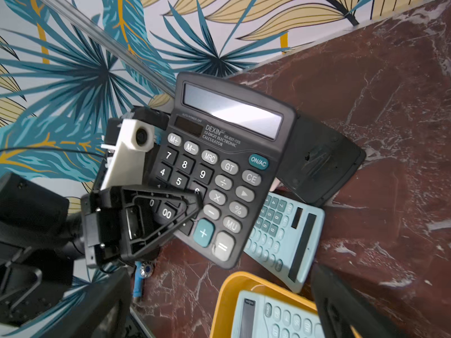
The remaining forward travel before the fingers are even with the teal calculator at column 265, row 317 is 4.0 in.
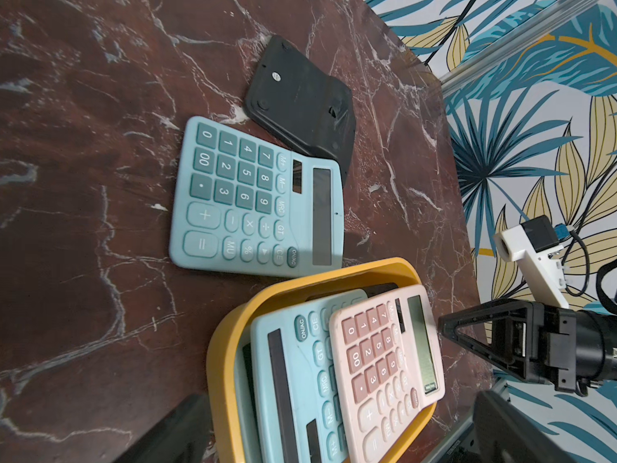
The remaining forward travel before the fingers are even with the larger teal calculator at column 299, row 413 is 2.4 in.
